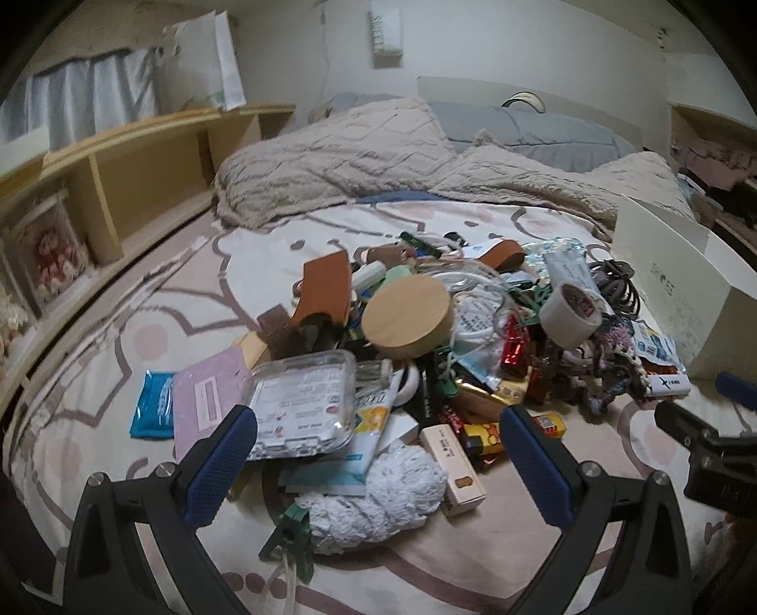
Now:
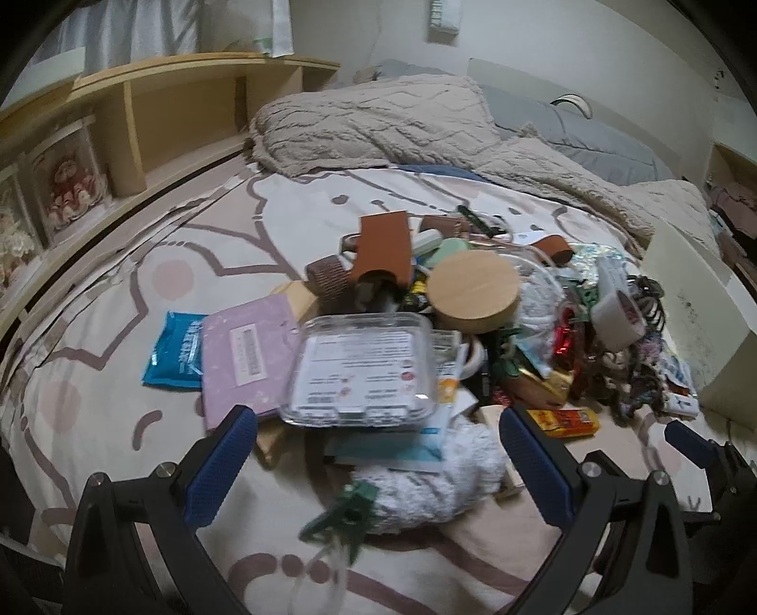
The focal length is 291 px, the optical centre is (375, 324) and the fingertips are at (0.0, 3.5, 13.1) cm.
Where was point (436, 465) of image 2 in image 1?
[361, 488]
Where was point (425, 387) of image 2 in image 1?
[341, 417]
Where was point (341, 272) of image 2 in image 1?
[285, 319]
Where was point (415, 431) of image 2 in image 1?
[341, 459]
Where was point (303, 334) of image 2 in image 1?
[251, 380]
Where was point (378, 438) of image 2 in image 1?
[315, 468]
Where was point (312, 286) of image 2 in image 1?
[263, 336]
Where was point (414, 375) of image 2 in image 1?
[338, 408]
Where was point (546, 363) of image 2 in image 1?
[495, 374]
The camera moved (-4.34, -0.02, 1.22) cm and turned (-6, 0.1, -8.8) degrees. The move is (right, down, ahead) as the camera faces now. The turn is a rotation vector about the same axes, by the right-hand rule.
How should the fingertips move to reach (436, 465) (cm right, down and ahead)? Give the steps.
In image 1: (361, 488)
Lens distortion: too large to triangulate
Depth by eye ≈ 11.2 cm
Right of the camera ≈ 2.6 cm
Down from the camera ≈ 6.0 cm
Offset = (right, down, depth) - fingertips = (2.6, 6.0, 11.2) - (0.0, 3.5, 13.1) = (2.6, 2.5, -1.9) cm
Between the fingers? no
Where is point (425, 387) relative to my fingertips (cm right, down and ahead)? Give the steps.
In image 1: (341, 417)
Lens distortion: small
With the camera's turn undone = (341, 417) rotated by (6, -0.1, 8.8) degrees = (330, 378)
Shift in x = 330 - 425 = -95 px
Pixels from centre = 330 - 375 = -45 px
Depth = (focal length · move right - pixels from centre · move ahead) / shift = (291 · (-4.34) - (-45) · 1.22) / (-95) = (-1262.94 - (-54.9)) / (-95) = -1208.04 / (-95) = 12.7 cm
Right of the camera = (x - centre x) · depth / focal length = (425 - 375) · 12.7 / 291 = 2.2 cm
Down from the camera = (y - centre y) · depth / focal length = (387 - 324) · 12.7 / 291 = 2.7 cm
Offset = (right, down, depth) - fingertips = (2.2, 2.7, 12.7) - (0.0, 3.5, 13.1) = (2.2, -0.8, -0.4) cm
Between the fingers? maybe
